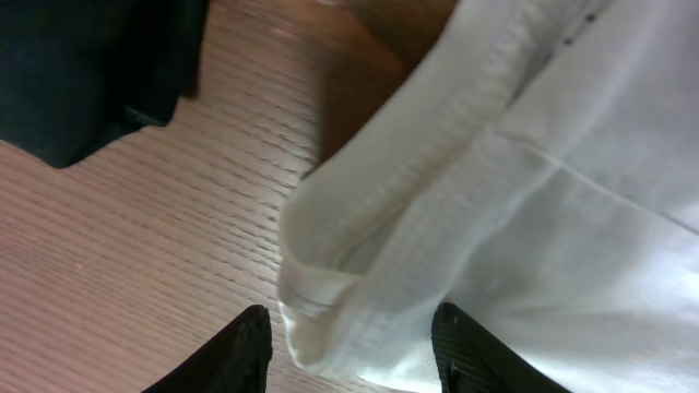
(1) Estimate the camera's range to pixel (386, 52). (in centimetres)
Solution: 8.6 centimetres.
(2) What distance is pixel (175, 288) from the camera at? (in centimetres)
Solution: 12.1 centimetres.
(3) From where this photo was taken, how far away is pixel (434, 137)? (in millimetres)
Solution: 88 millimetres.
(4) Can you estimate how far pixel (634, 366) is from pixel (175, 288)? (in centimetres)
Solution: 14.7 centimetres.
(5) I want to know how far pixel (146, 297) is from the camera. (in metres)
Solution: 0.124 metres.
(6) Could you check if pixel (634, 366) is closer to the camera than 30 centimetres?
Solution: Yes.
